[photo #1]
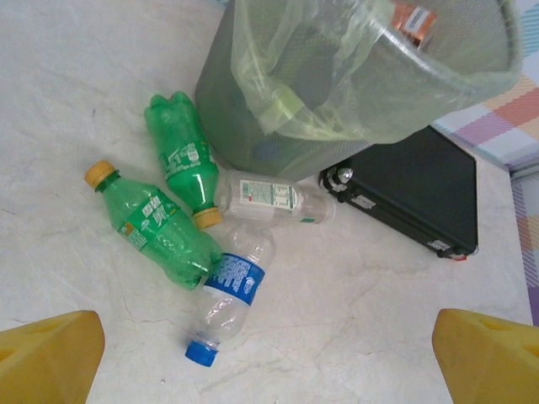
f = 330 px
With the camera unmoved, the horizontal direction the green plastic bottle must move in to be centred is right.
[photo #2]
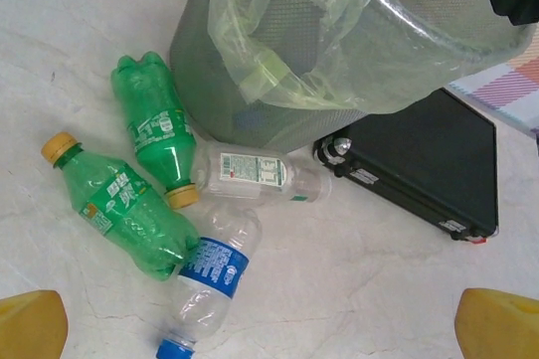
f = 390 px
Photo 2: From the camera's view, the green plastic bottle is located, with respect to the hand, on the left.
